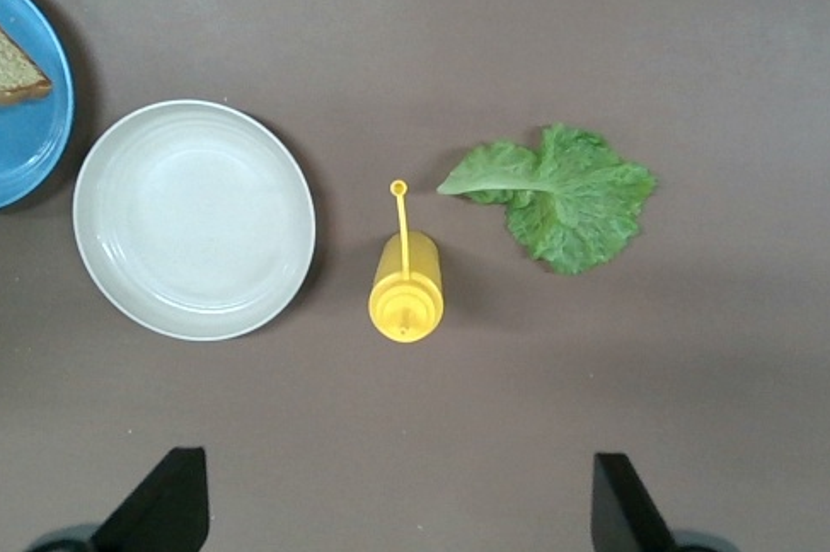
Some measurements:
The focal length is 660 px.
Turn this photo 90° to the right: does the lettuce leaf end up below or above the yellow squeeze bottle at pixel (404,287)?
below
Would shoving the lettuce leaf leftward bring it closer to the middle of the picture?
yes
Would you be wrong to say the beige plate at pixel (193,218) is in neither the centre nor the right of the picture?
no
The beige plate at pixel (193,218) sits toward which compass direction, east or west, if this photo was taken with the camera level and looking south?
east
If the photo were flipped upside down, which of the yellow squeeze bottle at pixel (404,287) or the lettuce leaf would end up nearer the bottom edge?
the lettuce leaf
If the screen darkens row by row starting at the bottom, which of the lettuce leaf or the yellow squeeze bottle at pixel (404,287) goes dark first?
the yellow squeeze bottle
